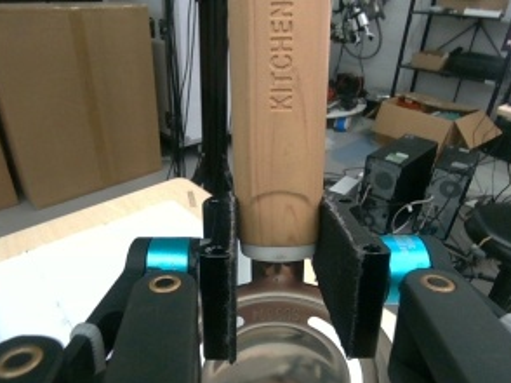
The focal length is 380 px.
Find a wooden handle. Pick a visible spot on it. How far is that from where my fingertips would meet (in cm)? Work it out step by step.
Where the fingertips would meet: pixel (267, 230), depth: about 11.2 cm
Wooden handle: pixel (277, 28), depth: about 8.7 cm
Ahead = object depth - fingertip depth = 8.7 - 11.2 = -2.5 cm
Right of the fingertips: about 0.0 cm
Down from the fingertips: about -4.8 cm
Total distance = sqrt(ahead^2 + right^2 + down^2) = sqrt((-2.5)^2 + 0.0^2 + (-4.8)^2) = 5.4 cm
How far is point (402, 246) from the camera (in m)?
0.082
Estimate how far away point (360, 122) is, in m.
3.192
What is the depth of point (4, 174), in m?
1.838
